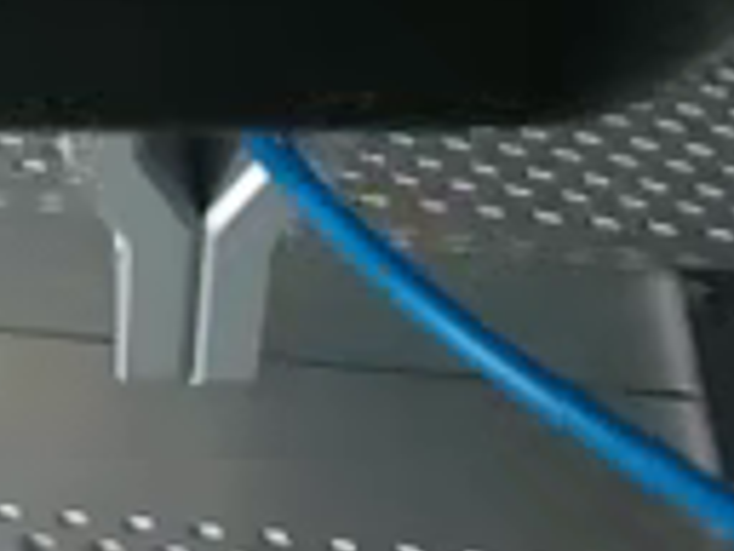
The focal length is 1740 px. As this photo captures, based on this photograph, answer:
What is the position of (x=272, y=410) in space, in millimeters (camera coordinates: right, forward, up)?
(-29, 547, -42)

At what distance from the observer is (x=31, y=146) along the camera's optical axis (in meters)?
0.596

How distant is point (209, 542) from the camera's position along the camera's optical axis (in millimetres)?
512

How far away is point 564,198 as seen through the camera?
0.634 m

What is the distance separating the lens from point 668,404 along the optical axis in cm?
58.4

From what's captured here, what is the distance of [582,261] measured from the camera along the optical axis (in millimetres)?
616

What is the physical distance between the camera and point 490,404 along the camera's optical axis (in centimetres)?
56.8

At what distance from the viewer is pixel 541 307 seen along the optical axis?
0.598 metres

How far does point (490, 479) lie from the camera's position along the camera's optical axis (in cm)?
54.9

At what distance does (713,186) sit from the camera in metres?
0.653
